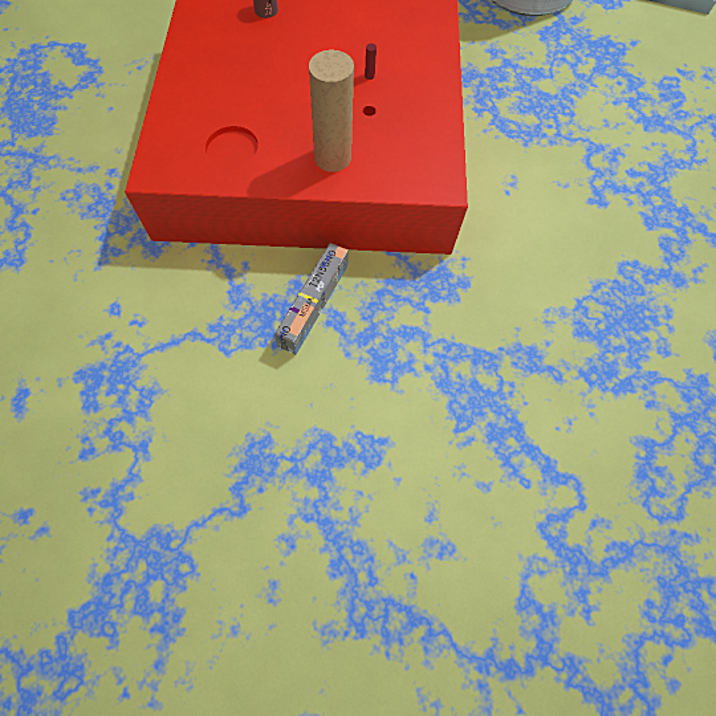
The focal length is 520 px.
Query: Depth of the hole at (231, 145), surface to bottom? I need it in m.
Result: 0.004
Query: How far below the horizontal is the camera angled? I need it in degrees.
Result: 67
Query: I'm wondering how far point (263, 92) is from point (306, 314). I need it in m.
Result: 0.136
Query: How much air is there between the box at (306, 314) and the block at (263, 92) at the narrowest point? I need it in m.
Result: 0.007
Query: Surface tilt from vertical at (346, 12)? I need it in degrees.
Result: 90
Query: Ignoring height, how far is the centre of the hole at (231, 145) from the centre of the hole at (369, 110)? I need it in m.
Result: 0.080
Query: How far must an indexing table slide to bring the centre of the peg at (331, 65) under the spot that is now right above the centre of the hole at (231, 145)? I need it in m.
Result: 0.056
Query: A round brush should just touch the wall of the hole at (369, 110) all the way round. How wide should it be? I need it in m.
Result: 0.008
